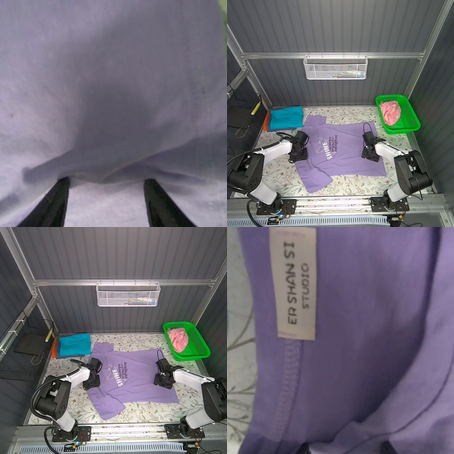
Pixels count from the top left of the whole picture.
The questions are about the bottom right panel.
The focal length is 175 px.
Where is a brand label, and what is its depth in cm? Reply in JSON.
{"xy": [296, 283], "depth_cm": 7.1}
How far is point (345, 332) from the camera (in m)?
0.077
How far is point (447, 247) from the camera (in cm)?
6.5
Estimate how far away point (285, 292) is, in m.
0.072
